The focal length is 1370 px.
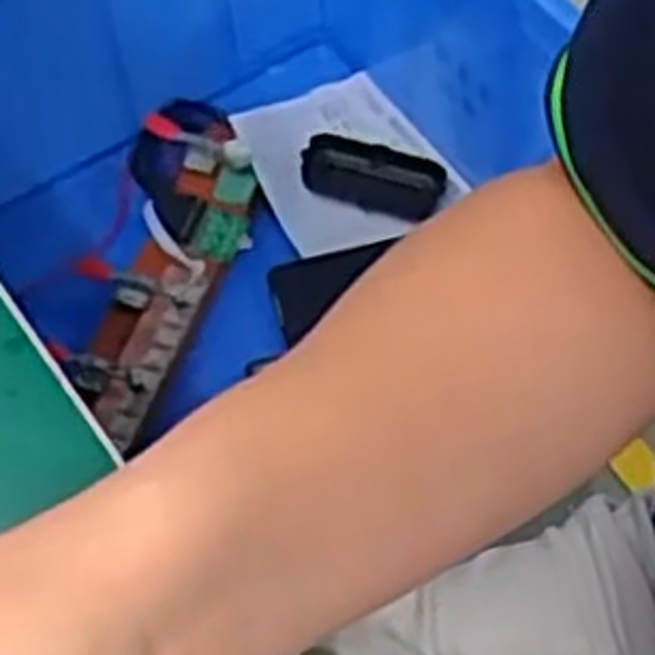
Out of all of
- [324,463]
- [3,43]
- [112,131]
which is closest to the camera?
[324,463]

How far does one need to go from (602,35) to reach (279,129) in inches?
27.78

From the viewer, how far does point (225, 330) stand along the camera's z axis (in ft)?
3.36

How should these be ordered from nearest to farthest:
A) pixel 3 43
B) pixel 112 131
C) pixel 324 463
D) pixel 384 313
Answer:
1. pixel 324 463
2. pixel 384 313
3. pixel 3 43
4. pixel 112 131

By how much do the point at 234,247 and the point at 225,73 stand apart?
18.2 cm

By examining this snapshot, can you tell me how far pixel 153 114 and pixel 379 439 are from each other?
2.680 ft

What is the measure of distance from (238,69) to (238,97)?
0.03 meters

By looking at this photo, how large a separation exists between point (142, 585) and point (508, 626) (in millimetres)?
291

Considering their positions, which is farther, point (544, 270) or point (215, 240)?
point (215, 240)

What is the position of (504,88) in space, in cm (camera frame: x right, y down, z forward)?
(12.9, -17.5, 99.8)

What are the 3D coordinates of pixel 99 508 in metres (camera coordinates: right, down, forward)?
(-0.047, 0.038, 0.291)

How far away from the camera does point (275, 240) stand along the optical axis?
41.40 inches

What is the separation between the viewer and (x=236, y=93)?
3.820 feet

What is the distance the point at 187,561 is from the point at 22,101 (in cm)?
80.9

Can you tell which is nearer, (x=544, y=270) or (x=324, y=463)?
(x=324, y=463)

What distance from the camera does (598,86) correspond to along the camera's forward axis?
0.39 metres

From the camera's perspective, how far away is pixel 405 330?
1.169 ft

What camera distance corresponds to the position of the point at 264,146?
106.8 cm

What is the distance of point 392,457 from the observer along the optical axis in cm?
32.8

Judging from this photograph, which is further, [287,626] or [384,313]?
[384,313]

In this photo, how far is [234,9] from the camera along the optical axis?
111.3 centimetres

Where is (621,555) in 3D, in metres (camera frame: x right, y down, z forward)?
(0.120, 0.093, 0.549)

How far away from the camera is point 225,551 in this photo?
28.8 cm
